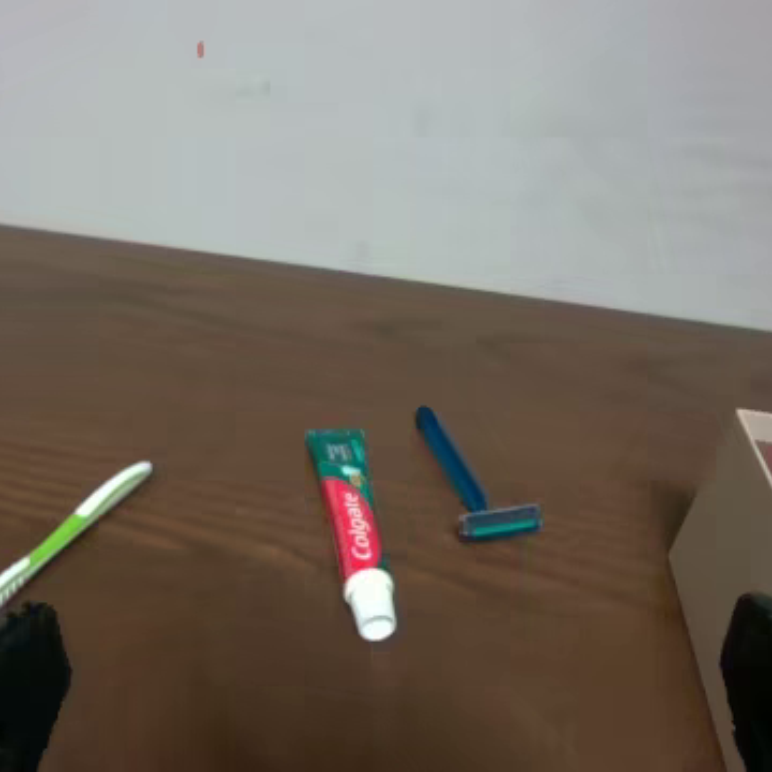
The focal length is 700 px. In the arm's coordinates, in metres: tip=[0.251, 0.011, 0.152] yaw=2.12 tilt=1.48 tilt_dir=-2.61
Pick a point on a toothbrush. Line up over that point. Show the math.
Toothbrush: at (13, 580)
Spot straight below the gripper: below the picture
Gap right in the picture: about -0.135 m
Gap up in the picture: about 0.145 m
Picture right, in the arm's axes = (cos(yaw), sin(yaw)) = (cos(2.12), sin(2.12)) = (-0.522, 0.853)
Picture up, in the arm's axes = (-sin(yaw), cos(yaw)) = (-0.853, -0.522)
Move = gap right * picture right + gap up * picture up = -0.135 * (-0.522, 0.853) + 0.145 * (-0.853, -0.522) = (-0.053, -0.191) m
Target = tip + move = (0.251, 0.011) + (-0.053, -0.191) = (0.198, -0.180) m
Length of the move = sqrt((-0.053)^2 + (-0.191)^2) = 0.198 m
Already lined up (within 0.02 m)? 0.198 >= 0.02, so no
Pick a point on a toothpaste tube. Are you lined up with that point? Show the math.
Toothpaste tube: at (333, 442)
Spot straight below the gripper: below the picture
Gap right in the picture: about -0.006 m
Gap up in the picture: about 0.257 m
Picture right, in the arm's axes = (cos(yaw), sin(yaw)) = (cos(2.12), sin(2.12)) = (-0.522, 0.853)
Picture up, in the arm's axes = (-sin(yaw), cos(yaw)) = (-0.853, -0.522)
Move = gap right * picture right + gap up * picture up = -0.006 * (-0.522, 0.853) + 0.257 * (-0.853, -0.522) = (-0.216, -0.139) m
Target = tip + move = (0.251, 0.011) + (-0.216, -0.139) = (0.035, -0.128) m
Length of the move = sqrt((-0.216)^2 + (-0.139)^2) = 0.257 m
Lined up (within 0.02 m)? 0.257 >= 0.02, so no
